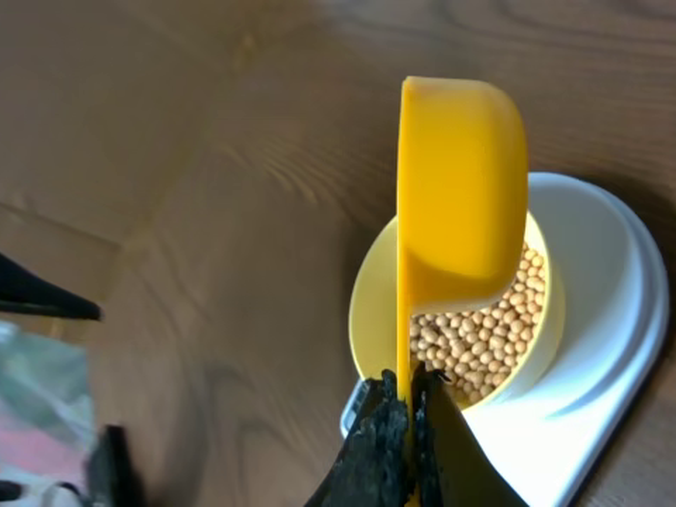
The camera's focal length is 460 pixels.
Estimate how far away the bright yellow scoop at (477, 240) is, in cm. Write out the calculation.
Real span ≈ 2.7 cm
Endpoints: (398, 240), (521, 241)
Span in the image = √((521 − 398)² + (241 − 240)²) = 123 px
Depth = focal length × real span ÷ span in the image = 460 × 2.7 ÷ 123 = 10.1 cm
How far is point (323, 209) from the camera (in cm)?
47.9
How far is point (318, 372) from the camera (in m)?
0.387
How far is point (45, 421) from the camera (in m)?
0.905
